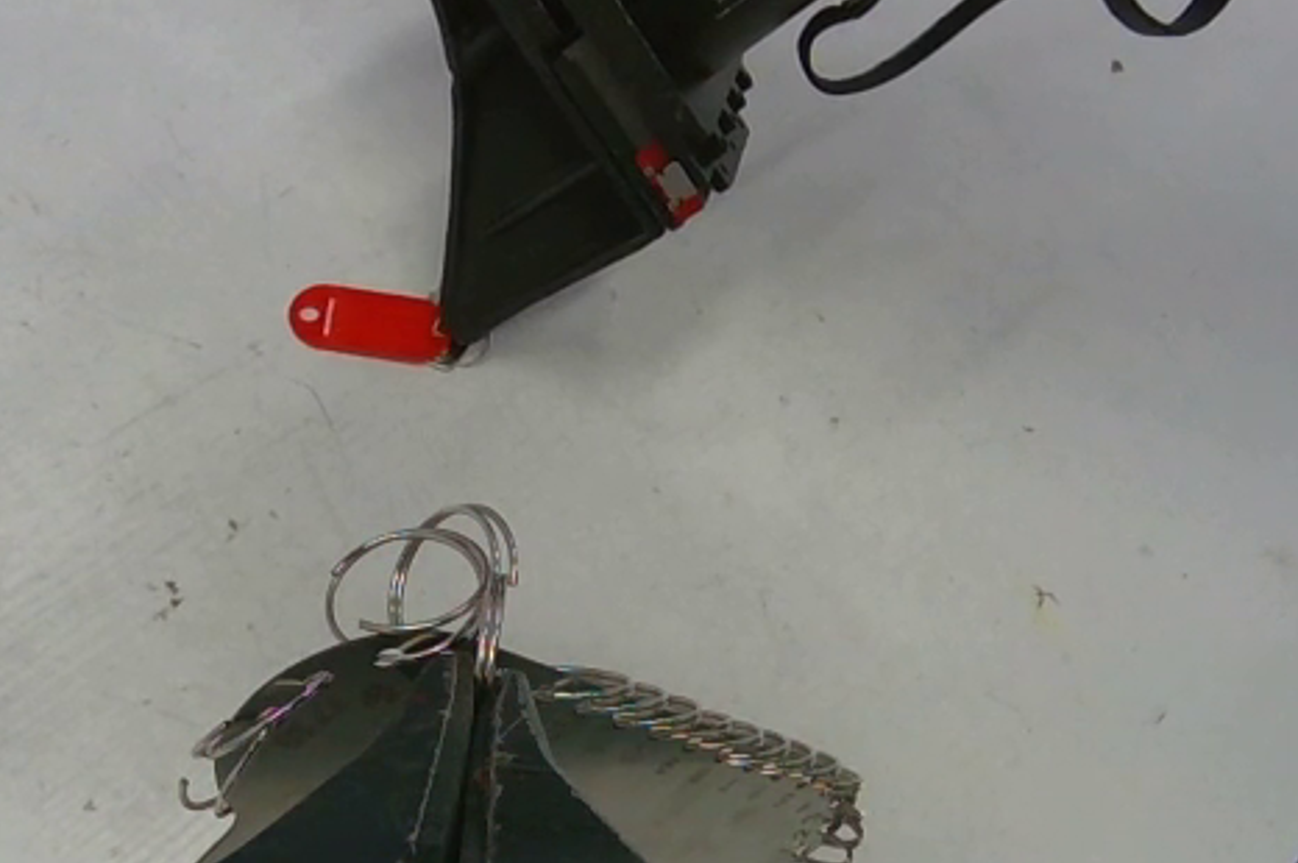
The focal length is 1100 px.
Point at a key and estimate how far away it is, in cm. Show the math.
Pixel: (369, 324)
Opposite edges: (287, 312), (447, 335)
Size in the image = √((447 - 287)² + (335 - 312)²) = 162 px
True size ≈ 4.9 cm
Depth = focal length · true size / size in the image = 1100 · 4.9 / 162 = 33.3 cm
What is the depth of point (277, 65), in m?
0.37
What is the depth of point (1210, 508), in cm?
37.1
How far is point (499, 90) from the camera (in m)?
0.27
